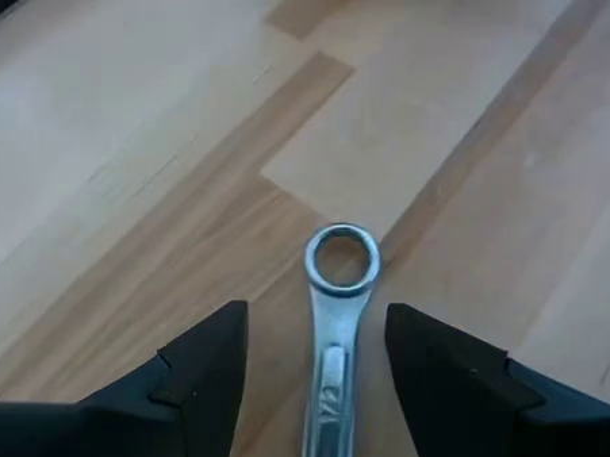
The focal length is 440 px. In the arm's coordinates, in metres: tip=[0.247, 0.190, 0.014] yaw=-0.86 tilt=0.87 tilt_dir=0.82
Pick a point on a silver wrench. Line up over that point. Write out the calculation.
Silver wrench: pixel (341, 257)
Where the gripper would land: (319, 329)
Gap right in the picture ≈ 0.008 m
Gap up in the picture ≈ 0.020 m
Picture right, in the arm's axes = (cos(yaw), sin(yaw)) = (cos(-0.86), sin(-0.86)) = (0.652, -0.758)
Picture up, in the arm's axes = (-sin(yaw), cos(yaw)) = (0.758, 0.652)
Move = gap right × picture right + gap up × picture up = 0.008 × (0.652, -0.758) + 0.020 × (0.758, 0.652) = (0.020, 0.007) m
New position = tip + move = (0.247, 0.190) + (0.020, 0.007) = (0.267, 0.197) m
Distance to move = √(0.020² + 0.007²) = 0.021 m
Already lined up (within 0.02 m)? 0.021 ≥ 0.02, so no
